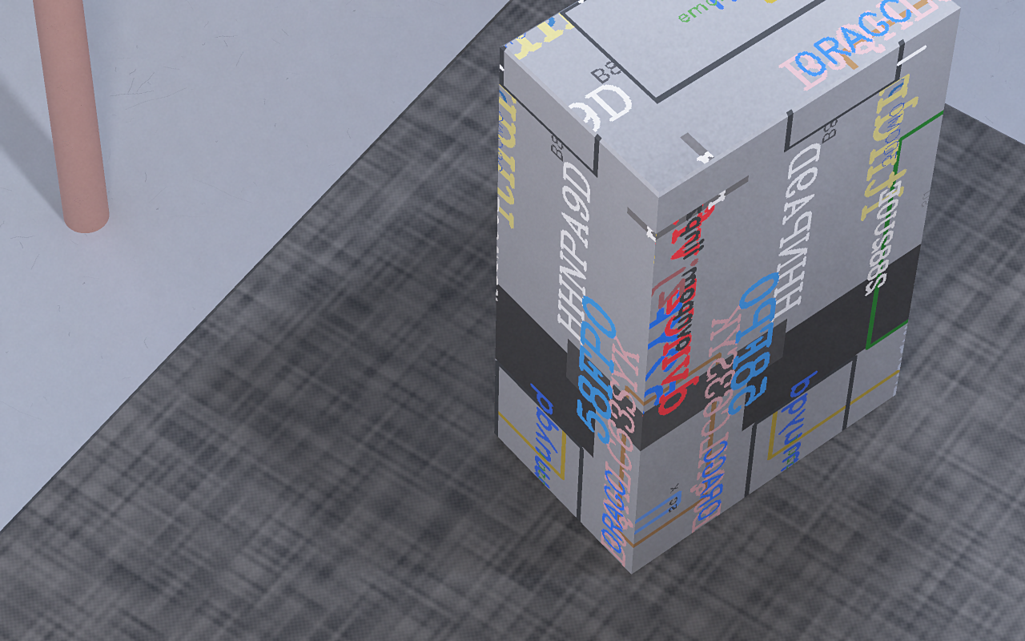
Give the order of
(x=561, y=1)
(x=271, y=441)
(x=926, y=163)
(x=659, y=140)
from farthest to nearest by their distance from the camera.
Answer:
(x=561, y=1)
(x=271, y=441)
(x=926, y=163)
(x=659, y=140)

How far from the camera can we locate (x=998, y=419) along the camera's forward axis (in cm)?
103.9

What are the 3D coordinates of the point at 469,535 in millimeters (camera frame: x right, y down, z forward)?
(-12, 61, 1012)

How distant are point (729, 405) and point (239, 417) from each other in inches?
6.02

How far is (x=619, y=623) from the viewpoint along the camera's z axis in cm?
99.5

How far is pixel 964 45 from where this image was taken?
7.419ft

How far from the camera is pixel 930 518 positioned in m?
1.018

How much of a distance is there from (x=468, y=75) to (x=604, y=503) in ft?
0.599

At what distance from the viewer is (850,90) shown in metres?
0.898

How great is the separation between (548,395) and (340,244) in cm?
11.7

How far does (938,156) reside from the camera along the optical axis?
109.9 centimetres

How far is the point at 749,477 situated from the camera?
3.325ft

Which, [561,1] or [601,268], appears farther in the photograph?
[561,1]

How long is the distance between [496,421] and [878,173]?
0.150 meters

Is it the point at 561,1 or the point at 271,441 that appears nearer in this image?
the point at 271,441

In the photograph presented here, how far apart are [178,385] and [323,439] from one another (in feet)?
0.154

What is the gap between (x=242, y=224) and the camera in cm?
216.6

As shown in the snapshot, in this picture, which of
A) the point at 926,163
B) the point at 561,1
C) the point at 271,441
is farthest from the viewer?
the point at 561,1

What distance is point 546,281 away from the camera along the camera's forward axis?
3.111 ft

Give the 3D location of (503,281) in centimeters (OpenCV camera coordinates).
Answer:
(-0.3, -1.1, 97.1)

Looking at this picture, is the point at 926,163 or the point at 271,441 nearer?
the point at 926,163

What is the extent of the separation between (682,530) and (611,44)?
17.1cm

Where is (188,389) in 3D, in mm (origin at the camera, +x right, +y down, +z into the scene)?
(-95, 20, 1042)
